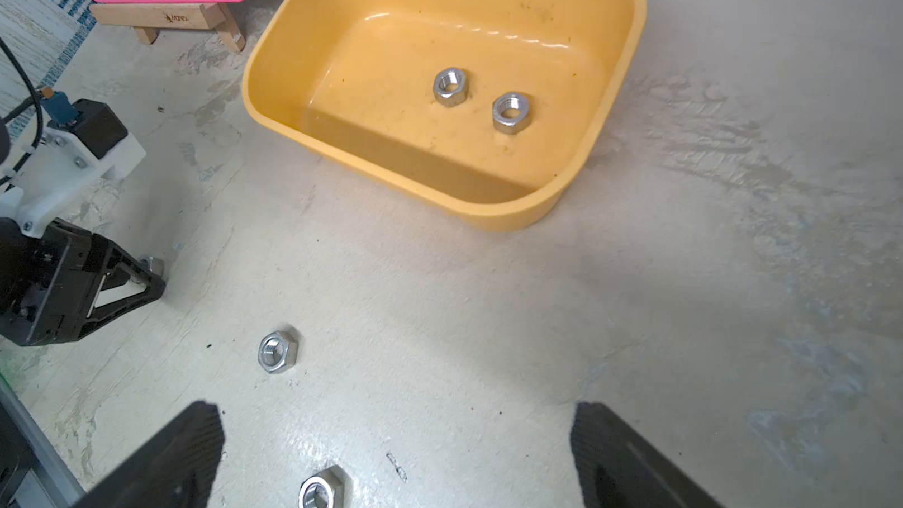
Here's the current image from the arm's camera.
the nut at <277, 352> forward offset from fingertips along the tool axis (inches): 5
the nut at <277, 352> left/right of gripper: left
